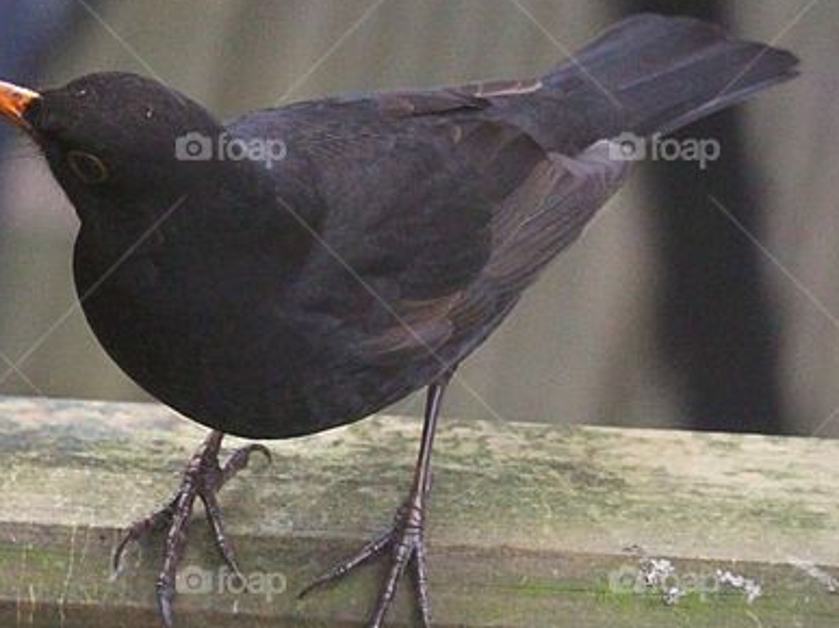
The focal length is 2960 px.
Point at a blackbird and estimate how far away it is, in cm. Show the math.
Position in the image: (347, 241)
Edge pixels: (100, 338), (790, 66)
Apparent size = √((790 − 100)² + (338 − 66)²) = 742 px
Physical size ≈ 19.5 cm
Depth = focal length × physical size ÷ apparent size = 2960 × 19.5 ÷ 742 = 77.8 cm
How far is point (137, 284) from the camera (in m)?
0.748
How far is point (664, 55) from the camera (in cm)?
85.8
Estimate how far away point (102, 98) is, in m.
0.722
